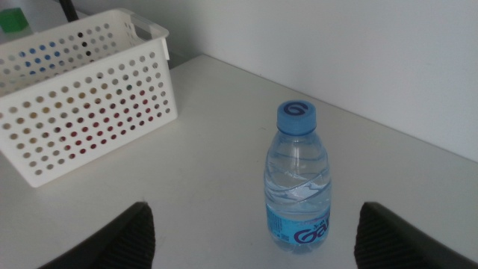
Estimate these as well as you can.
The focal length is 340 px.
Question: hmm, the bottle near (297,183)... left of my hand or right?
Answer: right

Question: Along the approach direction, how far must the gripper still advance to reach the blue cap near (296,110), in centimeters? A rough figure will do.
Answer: 17

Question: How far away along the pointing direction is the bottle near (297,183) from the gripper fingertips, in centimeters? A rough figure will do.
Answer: 16

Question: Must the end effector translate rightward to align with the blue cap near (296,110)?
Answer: Yes.

